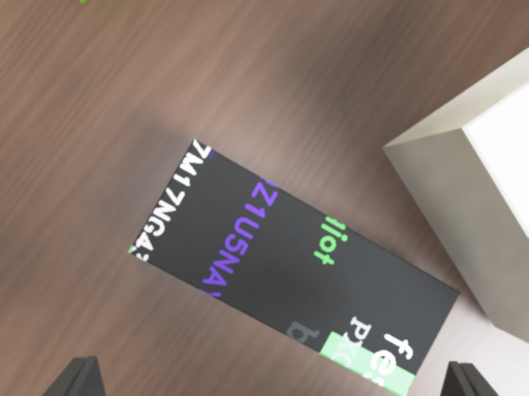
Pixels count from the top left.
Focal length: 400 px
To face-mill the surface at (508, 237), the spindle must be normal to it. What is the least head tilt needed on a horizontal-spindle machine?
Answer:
Approx. 0 deg
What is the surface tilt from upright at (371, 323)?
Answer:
Approx. 90 deg
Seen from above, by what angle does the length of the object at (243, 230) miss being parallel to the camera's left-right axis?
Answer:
Approx. 30 deg
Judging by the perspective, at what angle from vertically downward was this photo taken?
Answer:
Approx. 7 deg
